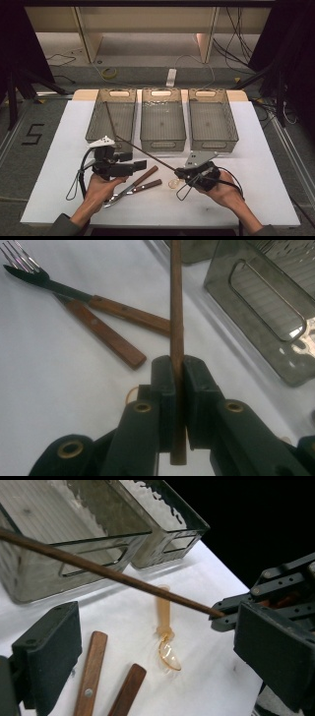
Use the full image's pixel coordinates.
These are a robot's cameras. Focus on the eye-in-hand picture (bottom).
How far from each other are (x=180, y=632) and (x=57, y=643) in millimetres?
234

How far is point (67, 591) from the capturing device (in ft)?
0.749

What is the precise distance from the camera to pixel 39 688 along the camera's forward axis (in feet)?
0.211

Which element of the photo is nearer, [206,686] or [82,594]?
[82,594]

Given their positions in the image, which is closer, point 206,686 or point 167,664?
point 167,664

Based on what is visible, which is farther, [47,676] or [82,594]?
[82,594]

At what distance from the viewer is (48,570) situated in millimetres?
174

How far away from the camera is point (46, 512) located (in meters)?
0.283

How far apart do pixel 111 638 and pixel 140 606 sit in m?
0.070

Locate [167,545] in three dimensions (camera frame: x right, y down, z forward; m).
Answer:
(0.015, -0.078, 0.321)

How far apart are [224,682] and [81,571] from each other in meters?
0.228

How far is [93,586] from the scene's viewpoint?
10.04 inches

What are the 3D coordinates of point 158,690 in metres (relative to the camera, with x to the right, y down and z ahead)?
(0.000, 0.096, 0.219)

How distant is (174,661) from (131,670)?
69mm

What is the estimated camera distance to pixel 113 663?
209 millimetres

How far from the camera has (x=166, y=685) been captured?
0.229m

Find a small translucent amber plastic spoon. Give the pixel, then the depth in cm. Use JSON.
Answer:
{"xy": [167, 644], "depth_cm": 26.6}

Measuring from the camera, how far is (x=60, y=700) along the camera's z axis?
163mm
